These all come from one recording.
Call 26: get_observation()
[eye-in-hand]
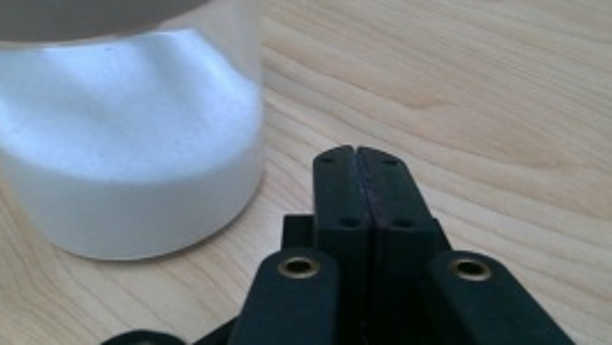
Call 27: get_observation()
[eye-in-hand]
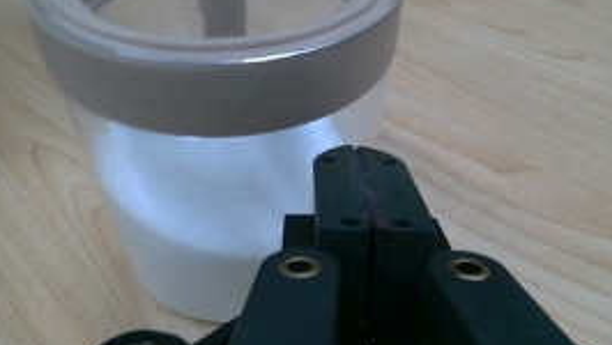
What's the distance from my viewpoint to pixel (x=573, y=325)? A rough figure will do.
151 millimetres.
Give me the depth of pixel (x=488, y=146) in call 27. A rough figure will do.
205 millimetres.
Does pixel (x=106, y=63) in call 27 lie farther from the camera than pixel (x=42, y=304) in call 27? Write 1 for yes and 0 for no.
0
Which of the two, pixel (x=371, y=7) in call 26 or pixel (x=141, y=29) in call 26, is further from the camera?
Pixel (x=371, y=7) in call 26.
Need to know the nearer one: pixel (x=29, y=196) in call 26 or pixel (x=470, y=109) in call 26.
Pixel (x=29, y=196) in call 26.
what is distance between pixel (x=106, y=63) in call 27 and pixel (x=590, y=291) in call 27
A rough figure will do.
157 millimetres.
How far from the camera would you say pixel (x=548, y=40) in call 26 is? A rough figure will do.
233 millimetres.
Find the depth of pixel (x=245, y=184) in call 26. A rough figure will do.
151 millimetres.
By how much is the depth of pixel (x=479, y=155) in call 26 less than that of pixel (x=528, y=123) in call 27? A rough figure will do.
37 millimetres.
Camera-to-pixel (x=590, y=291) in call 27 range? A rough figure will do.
159 millimetres.
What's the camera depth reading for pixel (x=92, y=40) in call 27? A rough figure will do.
84 millimetres.
